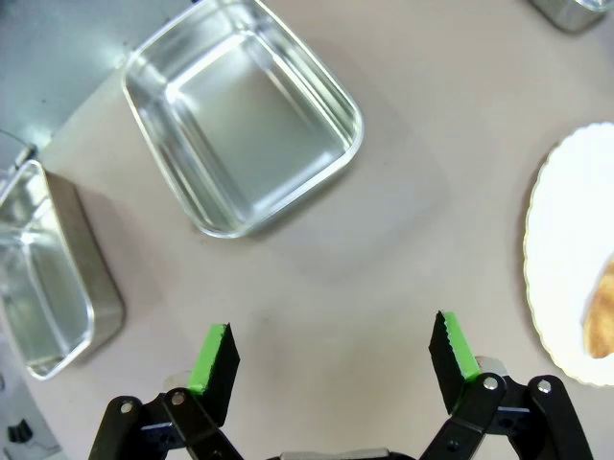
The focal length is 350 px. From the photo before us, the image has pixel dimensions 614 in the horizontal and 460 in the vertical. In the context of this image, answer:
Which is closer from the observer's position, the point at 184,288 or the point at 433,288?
the point at 433,288

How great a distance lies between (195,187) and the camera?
0.245 m

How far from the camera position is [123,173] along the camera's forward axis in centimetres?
28.8

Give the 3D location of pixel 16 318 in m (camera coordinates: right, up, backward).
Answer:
(-0.290, -0.083, -0.253)

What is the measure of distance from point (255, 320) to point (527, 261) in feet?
0.680

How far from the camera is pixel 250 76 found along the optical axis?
0.884 feet

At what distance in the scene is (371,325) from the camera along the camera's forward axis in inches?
9.64

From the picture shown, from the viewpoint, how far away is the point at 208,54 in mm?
268

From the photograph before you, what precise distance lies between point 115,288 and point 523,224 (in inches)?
13.63

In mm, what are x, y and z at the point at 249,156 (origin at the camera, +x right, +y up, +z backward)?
(-45, 61, -265)

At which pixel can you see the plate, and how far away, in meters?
(566, 277), 0.216 meters

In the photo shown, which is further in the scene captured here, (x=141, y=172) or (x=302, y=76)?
(x=141, y=172)

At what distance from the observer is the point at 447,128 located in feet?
0.808

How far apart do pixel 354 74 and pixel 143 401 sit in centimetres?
33.9

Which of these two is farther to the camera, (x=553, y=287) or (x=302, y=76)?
(x=302, y=76)

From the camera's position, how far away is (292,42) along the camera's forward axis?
8.78 inches

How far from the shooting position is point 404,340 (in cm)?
24.0

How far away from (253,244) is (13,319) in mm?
262
